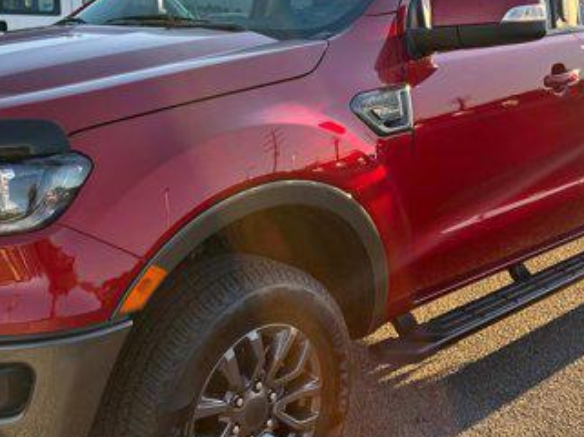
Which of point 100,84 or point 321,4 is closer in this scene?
point 100,84

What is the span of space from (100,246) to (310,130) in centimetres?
73

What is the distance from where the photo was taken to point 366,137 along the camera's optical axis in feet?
8.24

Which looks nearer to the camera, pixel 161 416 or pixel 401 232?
pixel 161 416

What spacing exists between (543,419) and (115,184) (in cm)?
203

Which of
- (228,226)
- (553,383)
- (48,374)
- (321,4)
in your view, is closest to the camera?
(48,374)

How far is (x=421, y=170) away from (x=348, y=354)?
0.62 m

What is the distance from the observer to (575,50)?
3423mm

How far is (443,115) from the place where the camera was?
2.74 m

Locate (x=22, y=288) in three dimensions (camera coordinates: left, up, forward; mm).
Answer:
(585, -152, 1815)

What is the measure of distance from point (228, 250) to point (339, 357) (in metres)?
0.49

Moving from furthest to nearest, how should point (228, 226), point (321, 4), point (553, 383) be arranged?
point (553, 383) → point (321, 4) → point (228, 226)

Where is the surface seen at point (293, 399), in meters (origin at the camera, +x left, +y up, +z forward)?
(0.00, -0.52, 2.47)

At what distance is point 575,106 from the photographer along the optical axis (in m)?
3.40

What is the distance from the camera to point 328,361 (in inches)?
100.0

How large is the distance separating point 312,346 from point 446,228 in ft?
2.28

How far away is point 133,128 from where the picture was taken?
77.7 inches

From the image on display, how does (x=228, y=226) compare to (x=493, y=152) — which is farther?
(x=493, y=152)

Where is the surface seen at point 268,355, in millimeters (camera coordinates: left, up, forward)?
(68, -385, 2382)

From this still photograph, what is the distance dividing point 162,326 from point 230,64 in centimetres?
71

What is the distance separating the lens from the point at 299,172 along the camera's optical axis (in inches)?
90.8

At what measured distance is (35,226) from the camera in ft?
5.98

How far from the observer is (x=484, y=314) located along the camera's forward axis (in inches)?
126
